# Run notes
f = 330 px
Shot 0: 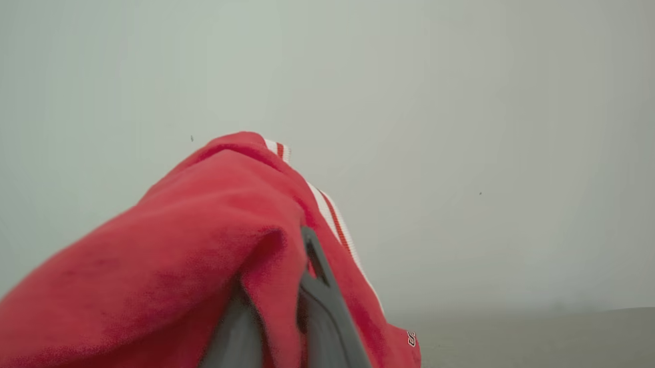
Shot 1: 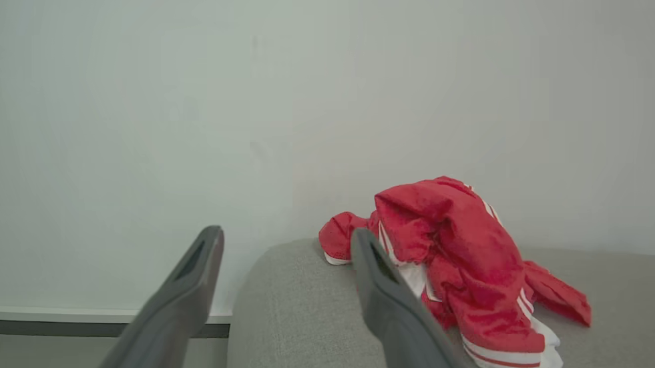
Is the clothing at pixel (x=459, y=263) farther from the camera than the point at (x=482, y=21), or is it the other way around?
the point at (x=482, y=21)
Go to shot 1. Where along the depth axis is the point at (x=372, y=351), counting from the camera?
~0.288 m
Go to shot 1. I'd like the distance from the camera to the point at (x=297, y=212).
~0.614 m
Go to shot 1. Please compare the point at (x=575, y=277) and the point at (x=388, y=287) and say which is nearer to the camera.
the point at (x=388, y=287)
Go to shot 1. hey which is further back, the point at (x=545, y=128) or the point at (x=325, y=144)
the point at (x=545, y=128)
